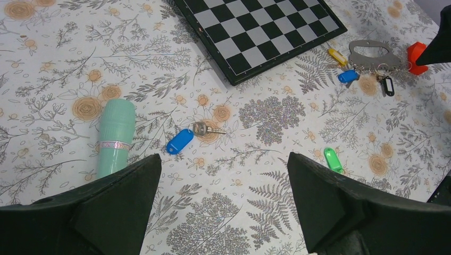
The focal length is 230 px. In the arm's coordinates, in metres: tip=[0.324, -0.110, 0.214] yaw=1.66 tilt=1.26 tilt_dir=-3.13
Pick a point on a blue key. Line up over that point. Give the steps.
Blue key: at (183, 137)
Going straight down, the gripper lands at: (193, 193)
Gap right in the image ≈ -0.021 m
Gap up in the image ≈ 0.080 m
Image right, in the arm's axes = (cos(yaw), sin(yaw)) = (cos(1.66), sin(1.66)) = (-0.089, 0.996)
Image up, in the arm's axes = (-sin(yaw), cos(yaw)) = (-0.996, -0.089)
Move = gap right × image right + gap up × image up = -0.021 × (-0.089, 0.996) + 0.080 × (-0.996, -0.089) = (-0.078, -0.028) m
Target = tip + move = (0.324, -0.110) + (-0.078, -0.028) = (0.246, -0.138) m
Distance to move = √((-0.078)² + (-0.028)²) = 0.083 m
Lined up before the move (within 0.02 m)? 0.083 ≥ 0.02, so no
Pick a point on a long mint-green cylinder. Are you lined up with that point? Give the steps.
Long mint-green cylinder: at (118, 115)
Going straight down, the gripper lands at: (193, 193)
Gap right in the image ≈ -0.109 m
Gap up in the image ≈ 0.092 m
Image right, in the arm's axes = (cos(yaw), sin(yaw)) = (cos(1.66), sin(1.66)) = (-0.089, 0.996)
Image up, in the arm's axes = (-sin(yaw), cos(yaw)) = (-0.996, -0.089)
Move = gap right × image right + gap up × image up = -0.109 × (-0.089, 0.996) + 0.092 × (-0.996, -0.089) = (-0.082, -0.117) m
Target = tip + move = (0.324, -0.110) + (-0.082, -0.117) = (0.242, -0.227) m
Distance to move = √((-0.082)² + (-0.117)²) = 0.143 m
Lined up (within 0.02 m)? 0.143 ≥ 0.02, so no
